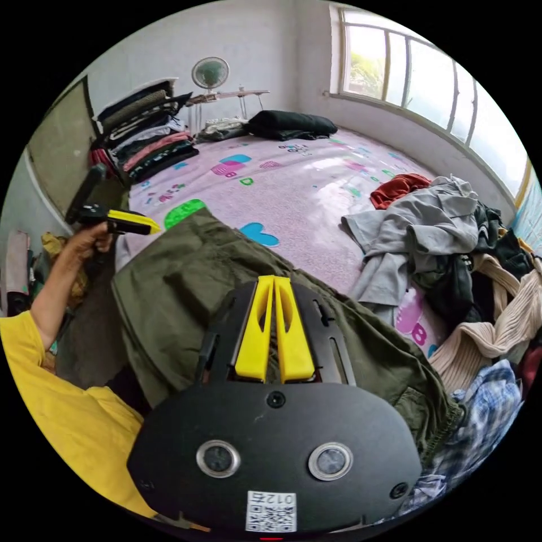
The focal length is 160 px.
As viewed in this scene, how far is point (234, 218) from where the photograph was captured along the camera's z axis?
442 mm

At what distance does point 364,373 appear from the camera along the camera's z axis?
0.20 m

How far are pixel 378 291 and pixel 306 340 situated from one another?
28.0cm

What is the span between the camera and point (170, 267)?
32.5cm

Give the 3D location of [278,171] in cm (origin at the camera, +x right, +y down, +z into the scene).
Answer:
(3.4, -43.1, 61.6)

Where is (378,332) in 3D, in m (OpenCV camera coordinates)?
(0.184, 0.103, 0.223)

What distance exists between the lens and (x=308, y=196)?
509mm

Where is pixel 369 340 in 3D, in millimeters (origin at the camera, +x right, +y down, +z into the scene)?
(166, 115, 223)

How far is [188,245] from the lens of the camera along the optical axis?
34.2 cm

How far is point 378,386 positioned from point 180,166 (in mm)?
1240

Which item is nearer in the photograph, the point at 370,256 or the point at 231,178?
the point at 370,256

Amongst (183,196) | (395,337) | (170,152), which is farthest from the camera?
(170,152)

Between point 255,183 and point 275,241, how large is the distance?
1.023 ft

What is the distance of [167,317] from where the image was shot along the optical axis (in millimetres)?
252

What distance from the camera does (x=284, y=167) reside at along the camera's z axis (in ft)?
2.12

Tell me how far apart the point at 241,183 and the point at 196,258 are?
39.6 cm

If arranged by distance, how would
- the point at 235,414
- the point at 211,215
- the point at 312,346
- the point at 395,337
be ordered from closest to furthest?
the point at 235,414 → the point at 312,346 → the point at 395,337 → the point at 211,215

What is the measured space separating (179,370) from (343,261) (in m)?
0.41

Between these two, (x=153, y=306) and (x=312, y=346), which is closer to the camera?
(x=312, y=346)

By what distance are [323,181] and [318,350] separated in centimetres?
68.2

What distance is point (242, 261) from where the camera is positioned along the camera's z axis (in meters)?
0.30

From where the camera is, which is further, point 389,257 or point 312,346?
point 389,257

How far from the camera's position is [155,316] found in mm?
249
